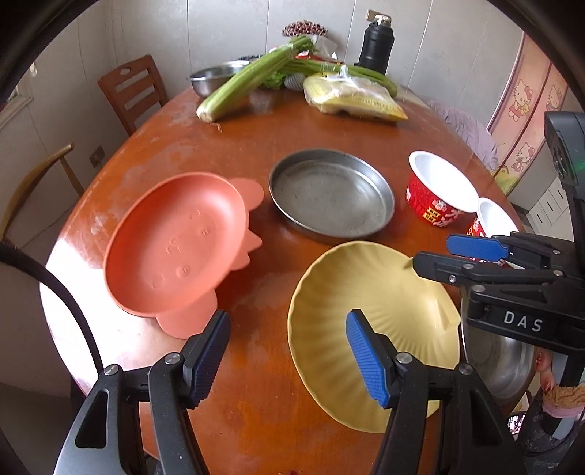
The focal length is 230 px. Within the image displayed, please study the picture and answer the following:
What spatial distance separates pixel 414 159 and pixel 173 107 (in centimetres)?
51.4

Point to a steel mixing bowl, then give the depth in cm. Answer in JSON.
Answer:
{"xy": [216, 77], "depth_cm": 34.5}

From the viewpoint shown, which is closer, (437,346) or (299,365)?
(299,365)

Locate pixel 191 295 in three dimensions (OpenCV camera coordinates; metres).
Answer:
(-0.078, 0.031, 0.163)

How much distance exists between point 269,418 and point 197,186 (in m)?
0.224

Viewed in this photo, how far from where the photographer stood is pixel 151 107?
2.893 feet

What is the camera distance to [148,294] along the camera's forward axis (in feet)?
0.533

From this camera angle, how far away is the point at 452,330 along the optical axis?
145mm

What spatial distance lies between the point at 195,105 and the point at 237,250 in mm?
437

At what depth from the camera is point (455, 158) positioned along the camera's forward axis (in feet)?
1.205

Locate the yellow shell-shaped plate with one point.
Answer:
(373,319)

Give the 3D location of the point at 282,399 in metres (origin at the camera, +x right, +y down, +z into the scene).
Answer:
(-0.006, 0.104, 0.138)

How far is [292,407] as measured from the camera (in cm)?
13.5

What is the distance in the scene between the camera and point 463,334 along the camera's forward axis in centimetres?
12.6

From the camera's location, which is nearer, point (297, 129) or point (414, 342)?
point (414, 342)

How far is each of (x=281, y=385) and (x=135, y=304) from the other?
0.422ft

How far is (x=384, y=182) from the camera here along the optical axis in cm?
23.7

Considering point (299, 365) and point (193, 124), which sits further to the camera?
point (193, 124)

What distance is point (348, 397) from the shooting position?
12.1cm
